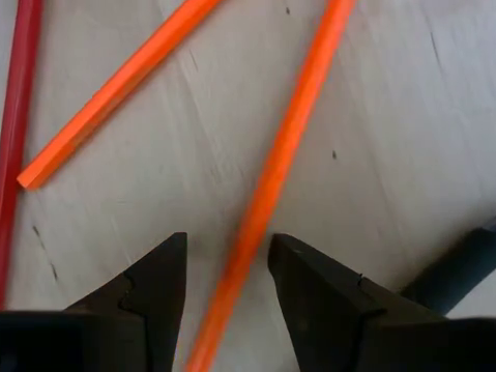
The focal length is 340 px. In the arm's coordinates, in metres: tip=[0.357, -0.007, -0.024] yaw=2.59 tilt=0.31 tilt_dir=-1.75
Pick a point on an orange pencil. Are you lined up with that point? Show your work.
Orange pencil: at (278, 175)
Going straight down, the gripper lands at: (233, 247)
Error right in the picture ≈ 0.012 m
Error up in the picture ≈ 0.024 m
Picture right, in the arm's axes = (cos(yaw), sin(yaw)) = (cos(2.59), sin(2.59)) = (-0.852, 0.524)
Picture up, in the arm's axes = (-sin(yaw), cos(yaw)) = (-0.524, -0.852)
Move = error right × picture right + error up × picture up = 0.012 × (-0.852, 0.524) + 0.024 × (-0.524, -0.852) = (-0.023, -0.014) m
Target = tip + move = (0.357, -0.007) + (-0.023, -0.014) = (0.334, -0.021) m
Length of the move = √((-0.023)² + (-0.014)²) = 0.027 m
Lined up (within 0.02 m)? 0.027 ≥ 0.02, so no
